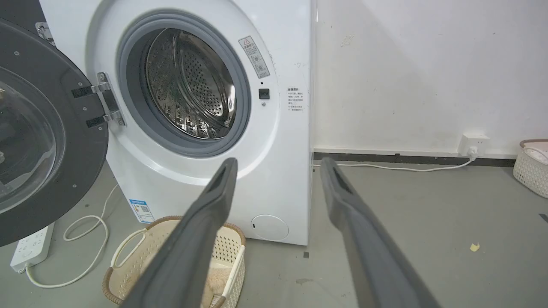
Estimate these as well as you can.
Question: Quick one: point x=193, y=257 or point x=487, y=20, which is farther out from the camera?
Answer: Point x=487, y=20

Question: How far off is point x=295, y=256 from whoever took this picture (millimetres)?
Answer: 641 mm

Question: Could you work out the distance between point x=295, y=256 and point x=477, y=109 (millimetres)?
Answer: 932 mm

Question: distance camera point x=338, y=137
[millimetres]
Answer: 1017 mm

